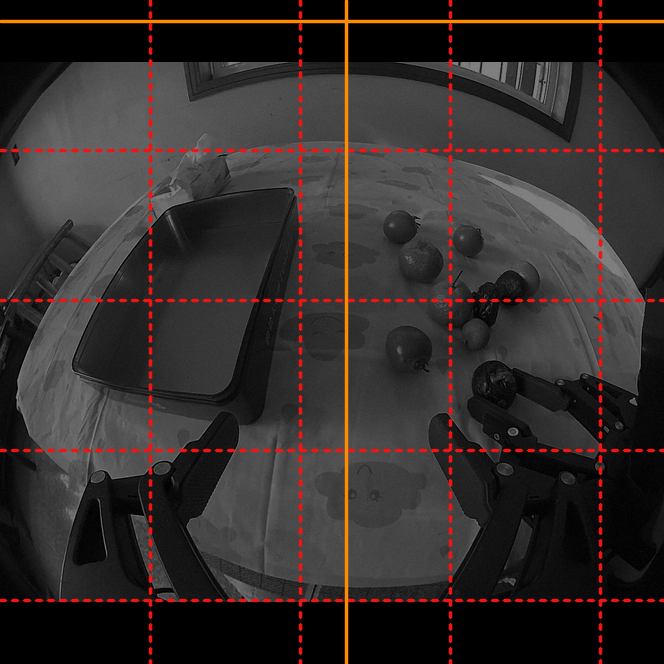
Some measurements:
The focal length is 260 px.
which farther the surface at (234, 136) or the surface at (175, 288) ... the surface at (234, 136)
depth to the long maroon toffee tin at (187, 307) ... 21.6 cm
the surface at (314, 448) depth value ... 15.4 cm
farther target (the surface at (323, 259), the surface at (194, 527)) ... the surface at (323, 259)
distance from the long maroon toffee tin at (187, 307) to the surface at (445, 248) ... 28.3 cm
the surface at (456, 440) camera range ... 8.6 cm
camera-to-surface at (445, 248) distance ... 25.9 cm
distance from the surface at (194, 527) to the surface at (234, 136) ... 114.1 cm
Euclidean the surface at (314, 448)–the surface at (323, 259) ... 17.6 cm
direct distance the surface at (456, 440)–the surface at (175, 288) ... 27.7 cm
